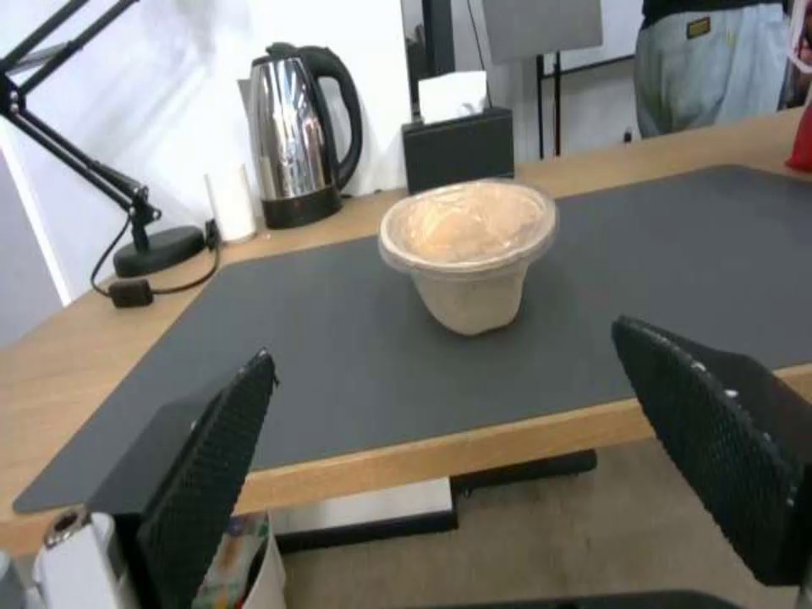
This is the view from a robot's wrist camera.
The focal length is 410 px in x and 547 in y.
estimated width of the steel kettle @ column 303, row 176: 19.5 centimeters
